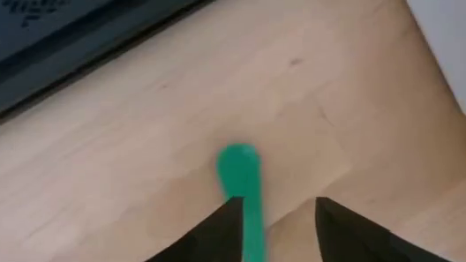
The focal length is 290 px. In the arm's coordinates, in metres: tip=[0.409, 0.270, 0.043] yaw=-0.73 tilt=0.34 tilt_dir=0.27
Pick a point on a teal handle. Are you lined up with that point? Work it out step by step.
Teal handle: pixel (238, 159)
Spot straight below the gripper: (263, 193)
Offset right in the image ≈ -0.013 m
Offset up in the image ≈ 0.018 m
Image right, in the arm's axes = (cos(yaw), sin(yaw)) = (cos(-0.73), sin(-0.73)) = (0.745, -0.667)
Image up, in the arm's axes = (-sin(yaw), cos(yaw)) = (0.667, 0.745)
Move = offset right * image right + offset up * image up = -0.013 * (0.745, -0.667) + 0.018 * (0.667, 0.745) = (0.002, 0.022) m
Goal = tip + move = (0.409, 0.270) + (0.002, 0.022) = (0.411, 0.292) m
Length of the move = sqrt(0.002^2 + 0.022^2) = 0.022 m
Lined up (within 0.02 m)? 0.022 >= 0.02, so no
